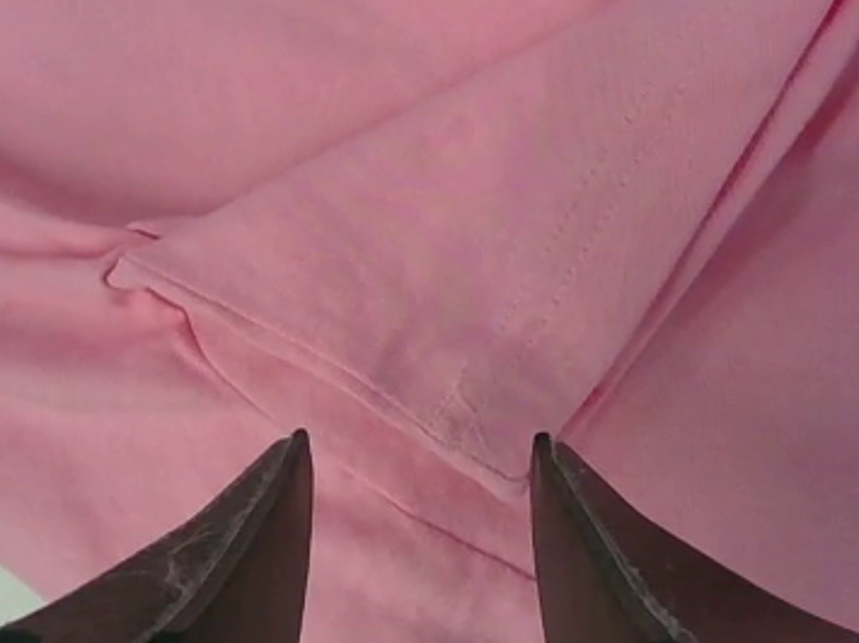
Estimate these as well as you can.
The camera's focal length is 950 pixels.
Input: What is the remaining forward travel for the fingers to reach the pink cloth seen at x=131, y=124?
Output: 11.4 centimeters
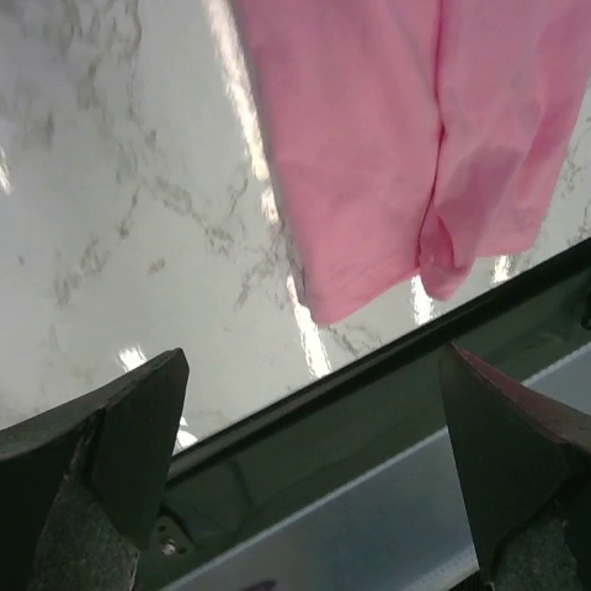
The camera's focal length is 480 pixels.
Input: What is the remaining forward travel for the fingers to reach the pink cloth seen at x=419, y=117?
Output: 15.1 centimeters
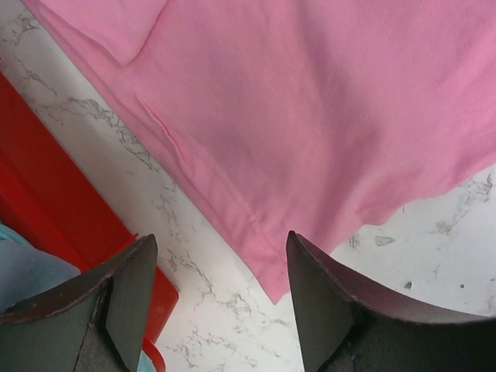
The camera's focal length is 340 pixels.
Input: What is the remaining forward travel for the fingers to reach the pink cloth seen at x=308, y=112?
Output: 7.2 centimeters
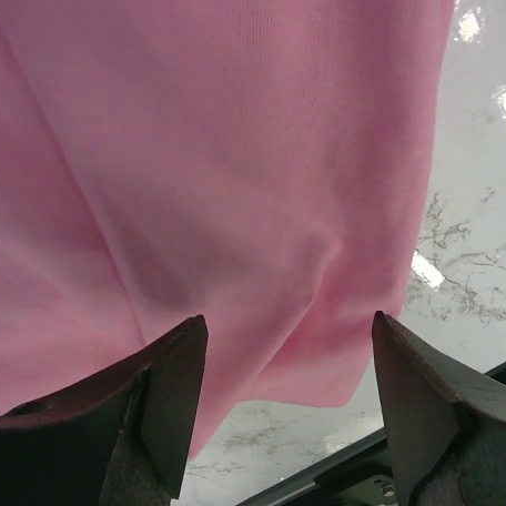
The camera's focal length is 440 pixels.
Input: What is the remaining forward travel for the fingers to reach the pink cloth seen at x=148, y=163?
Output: 2.4 centimeters
